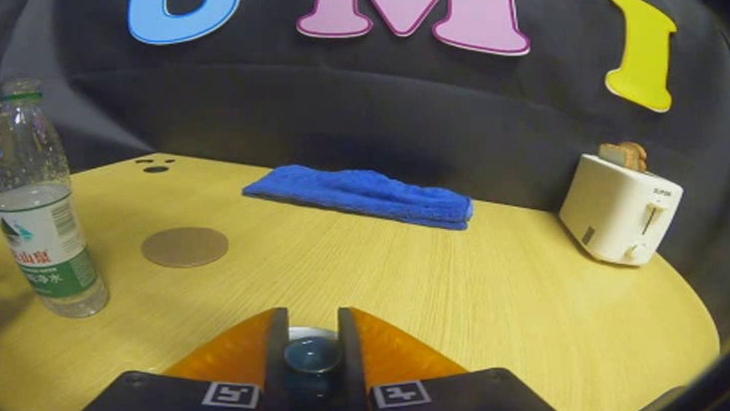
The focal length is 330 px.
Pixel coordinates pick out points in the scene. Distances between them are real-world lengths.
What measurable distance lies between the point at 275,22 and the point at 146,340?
55.9 centimetres

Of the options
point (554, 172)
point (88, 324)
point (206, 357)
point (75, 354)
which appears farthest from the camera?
point (554, 172)

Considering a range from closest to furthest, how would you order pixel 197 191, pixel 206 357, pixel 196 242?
1. pixel 206 357
2. pixel 196 242
3. pixel 197 191

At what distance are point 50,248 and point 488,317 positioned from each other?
1.186ft

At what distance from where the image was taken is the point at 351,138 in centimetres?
56.2

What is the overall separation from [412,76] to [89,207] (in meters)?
0.569

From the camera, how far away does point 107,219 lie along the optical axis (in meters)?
0.337

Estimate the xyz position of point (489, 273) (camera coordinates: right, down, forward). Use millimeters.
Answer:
(144, 87, 342)

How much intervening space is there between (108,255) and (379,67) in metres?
0.497

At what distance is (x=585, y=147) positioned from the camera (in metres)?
0.486

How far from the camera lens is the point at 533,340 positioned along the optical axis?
0.766 feet

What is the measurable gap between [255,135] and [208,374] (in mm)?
581

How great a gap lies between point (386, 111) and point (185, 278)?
42.6cm

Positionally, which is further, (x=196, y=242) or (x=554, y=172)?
(x=554, y=172)

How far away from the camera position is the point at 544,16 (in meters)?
0.390

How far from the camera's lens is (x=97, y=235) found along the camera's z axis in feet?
0.965

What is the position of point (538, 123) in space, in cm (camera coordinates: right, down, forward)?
(30.9, -15.6, 48.7)

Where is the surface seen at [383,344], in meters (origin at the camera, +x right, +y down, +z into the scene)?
(0.008, 0.057, 0.108)

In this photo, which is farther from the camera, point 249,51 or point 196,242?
point 249,51

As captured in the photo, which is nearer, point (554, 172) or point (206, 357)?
point (206, 357)

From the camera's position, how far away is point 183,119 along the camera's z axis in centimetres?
58.4

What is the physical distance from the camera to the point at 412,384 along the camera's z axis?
0.246 ft

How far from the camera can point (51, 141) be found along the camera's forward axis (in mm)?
137
